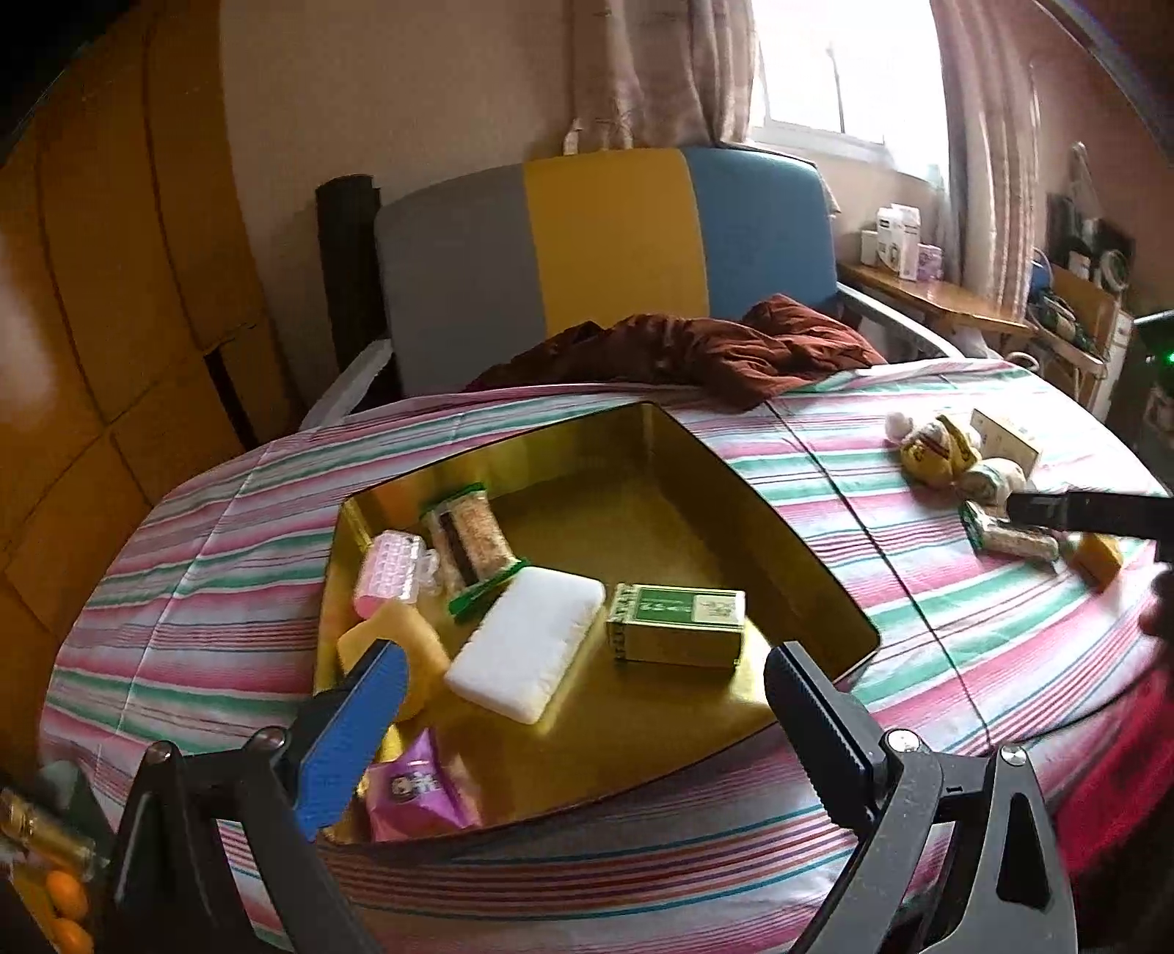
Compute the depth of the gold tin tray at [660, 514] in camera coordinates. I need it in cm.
34.5 cm
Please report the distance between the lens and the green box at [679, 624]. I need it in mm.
221 mm
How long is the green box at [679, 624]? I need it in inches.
2.8 in
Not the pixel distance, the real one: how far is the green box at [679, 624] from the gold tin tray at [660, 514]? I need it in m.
0.136 m
